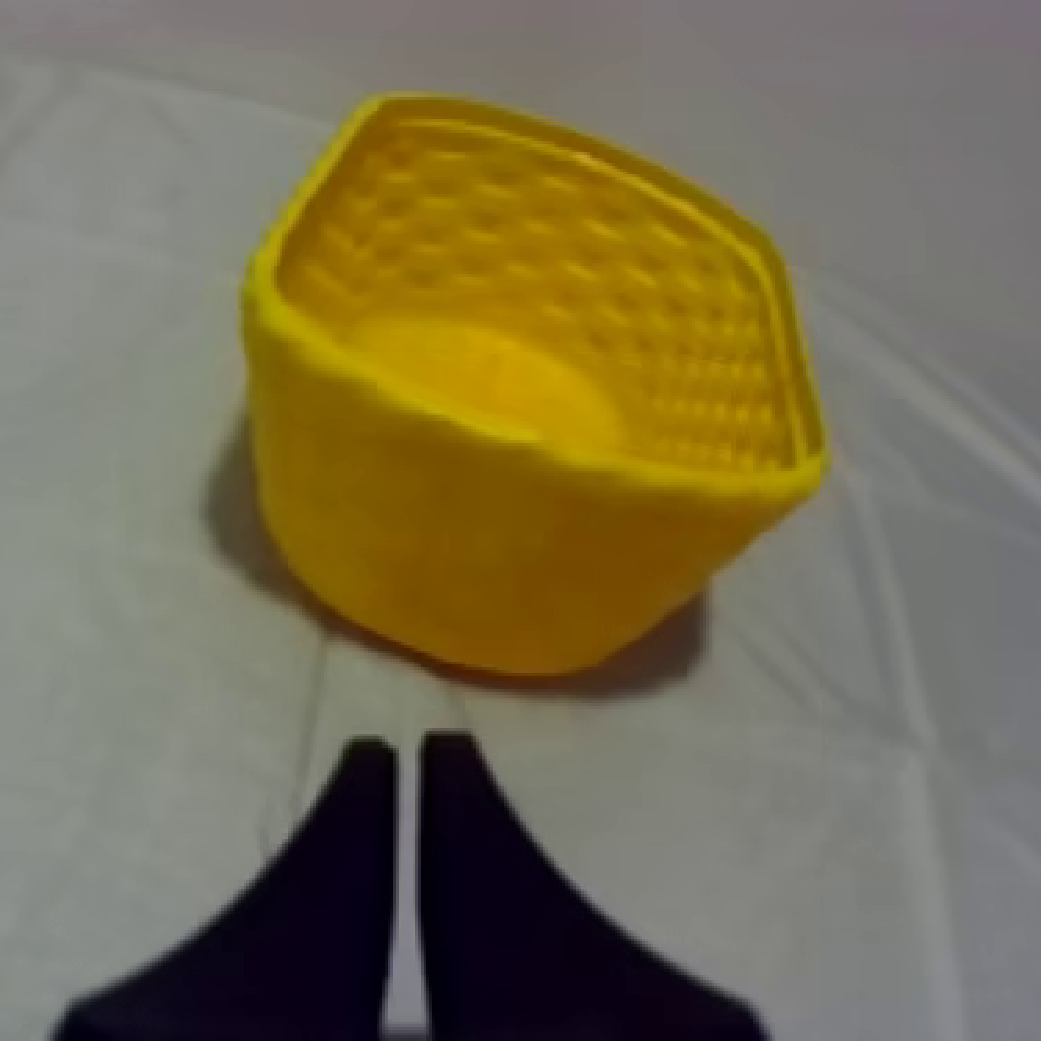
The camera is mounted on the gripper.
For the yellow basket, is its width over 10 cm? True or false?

True.

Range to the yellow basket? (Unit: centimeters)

~27.4 cm.

